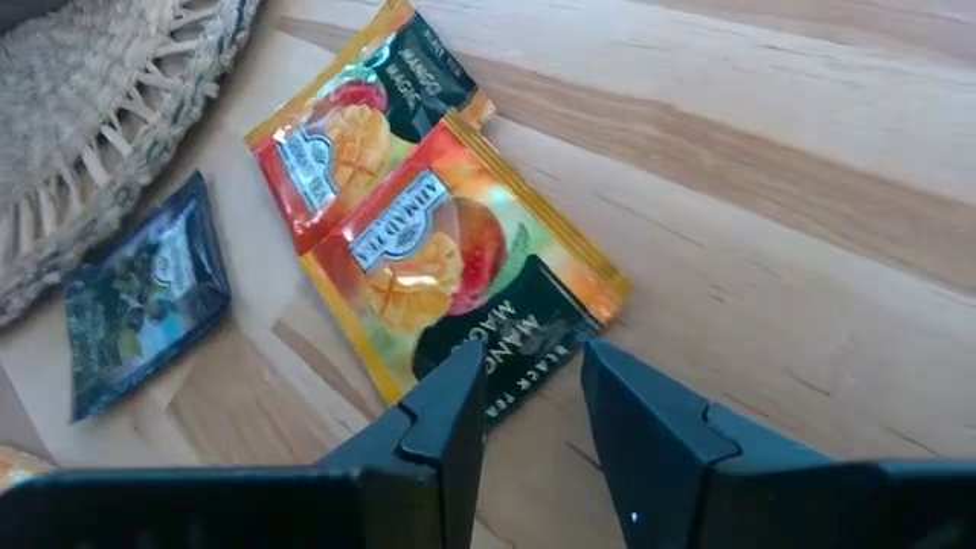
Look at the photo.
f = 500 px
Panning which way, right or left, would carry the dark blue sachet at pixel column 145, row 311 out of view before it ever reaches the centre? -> right
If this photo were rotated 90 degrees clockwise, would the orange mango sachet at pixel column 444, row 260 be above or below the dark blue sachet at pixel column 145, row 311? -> below
